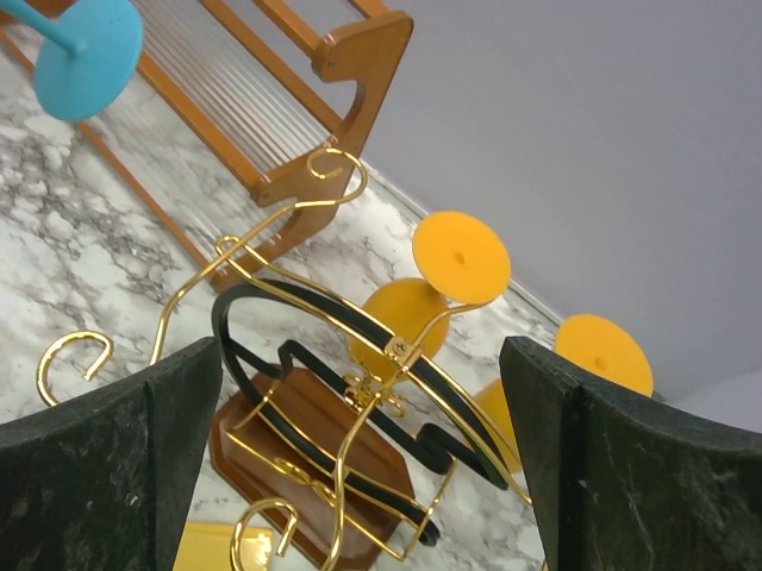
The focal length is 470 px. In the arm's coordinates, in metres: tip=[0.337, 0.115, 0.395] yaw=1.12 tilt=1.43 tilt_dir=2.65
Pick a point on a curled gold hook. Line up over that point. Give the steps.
Curled gold hook: at (233, 552)
Going straight down, the gripper lands at: (250, 495)
Gap right in the image ≈ -0.010 m
Gap up in the image ≈ -0.049 m
Image right, in the arm's axes = (cos(yaw), sin(yaw)) = (cos(1.12), sin(1.12)) = (0.436, 0.900)
Image up, in the arm's axes = (-sin(yaw), cos(yaw)) = (-0.900, 0.436)
Move = gap right · image right + gap up · image up = -0.010 · (0.436, 0.900) + (-0.049) · (-0.900, 0.436) = (0.040, -0.030) m
New position = tip + move = (0.337, 0.115) + (0.040, -0.030) = (0.377, 0.085) m
Distance to move = √(0.040² + (-0.030)²) = 0.050 m
Lined up to begin with (within 0.02 m)? 0.050 ≥ 0.02, so no
